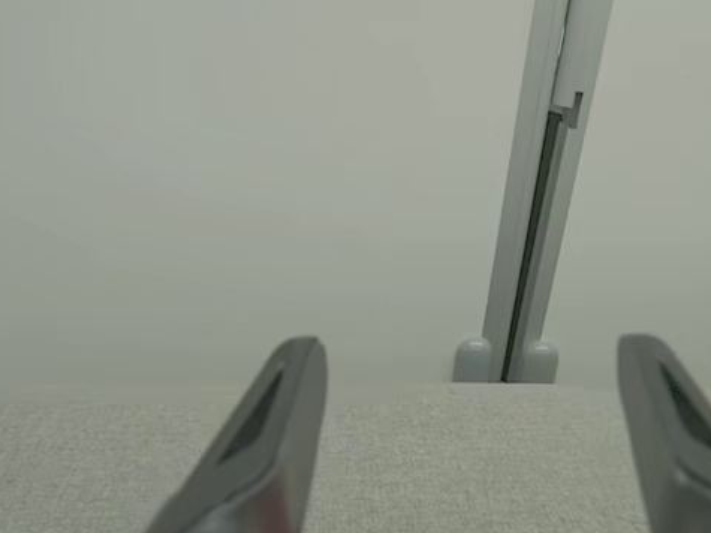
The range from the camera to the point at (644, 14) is 65 centimetres.
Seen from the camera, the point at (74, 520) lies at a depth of 31 centimetres.
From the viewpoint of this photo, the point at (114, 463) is 35 centimetres away.
